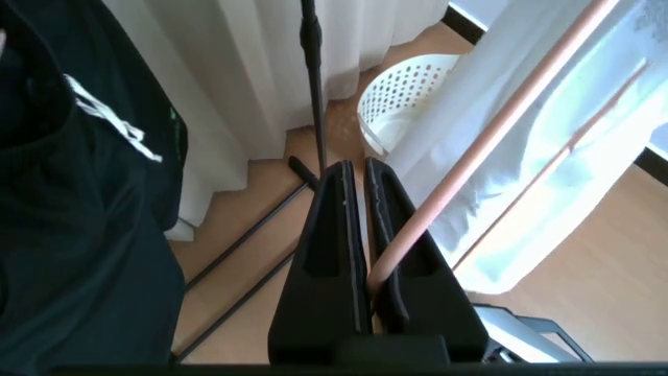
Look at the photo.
Operator: Find the depth of the spot at 158,298.
Robot: 504 millimetres
Operator: In the actual world, the spot at 605,342 is how far from the spot at 32,206?
Robot: 1501 millimetres
Operator: checking depth order, the spot at 133,179 or the spot at 32,206 nearer the camera?
Robot: the spot at 32,206
Operator: Camera-to-spot at 258,167 range?
Robot: 1344 millimetres
Operator: Estimate the camera's range to the spot at 605,342.
Robot: 1103 millimetres
Operator: Give me the depth of the spot at 399,81.
Robot: 1188 millimetres
Operator: The spot at 650,310 is how far from the camera?
Robot: 1136 millimetres
